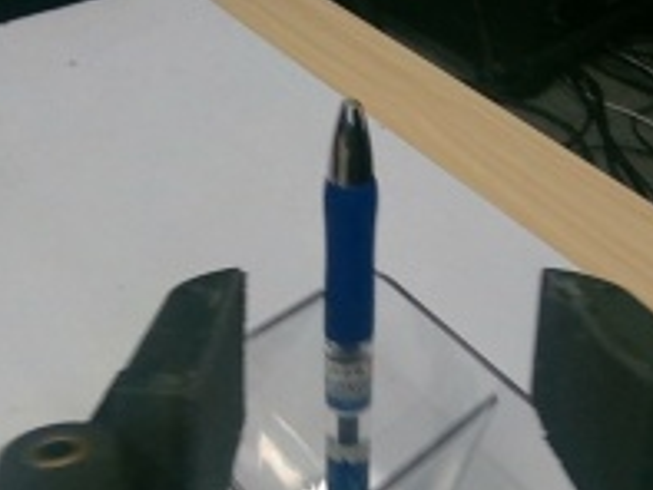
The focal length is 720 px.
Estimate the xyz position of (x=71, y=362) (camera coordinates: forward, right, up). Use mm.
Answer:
(268, -96, -44)

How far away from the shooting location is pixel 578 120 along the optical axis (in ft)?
5.139

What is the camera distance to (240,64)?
0.425 m

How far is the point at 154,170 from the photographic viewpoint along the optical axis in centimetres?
35.1

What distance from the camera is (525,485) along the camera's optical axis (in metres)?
0.247

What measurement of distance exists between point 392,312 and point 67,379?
14.9 cm

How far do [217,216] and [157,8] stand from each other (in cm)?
19.9

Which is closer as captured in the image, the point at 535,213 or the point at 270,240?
the point at 270,240

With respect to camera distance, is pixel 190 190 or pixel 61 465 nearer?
pixel 61 465

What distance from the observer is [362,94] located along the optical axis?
441 mm

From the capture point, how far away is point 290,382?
0.548 feet

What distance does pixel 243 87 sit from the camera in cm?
40.8

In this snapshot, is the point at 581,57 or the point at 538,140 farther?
the point at 581,57

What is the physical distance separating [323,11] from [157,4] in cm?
11.8

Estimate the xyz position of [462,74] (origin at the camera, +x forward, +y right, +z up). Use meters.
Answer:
(1.505, 0.280, 0.350)

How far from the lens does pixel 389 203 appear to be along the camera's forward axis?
1.141 feet

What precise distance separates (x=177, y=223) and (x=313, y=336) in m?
0.176
